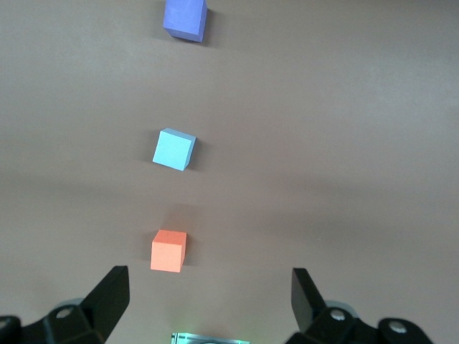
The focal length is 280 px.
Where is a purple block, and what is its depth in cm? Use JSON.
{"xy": [185, 18], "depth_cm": 45.2}
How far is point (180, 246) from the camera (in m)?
0.558
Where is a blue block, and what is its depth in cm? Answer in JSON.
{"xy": [174, 150], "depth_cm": 50.5}
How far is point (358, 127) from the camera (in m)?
0.555
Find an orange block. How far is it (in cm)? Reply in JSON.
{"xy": [169, 251], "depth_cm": 55.8}
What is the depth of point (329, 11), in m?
0.503
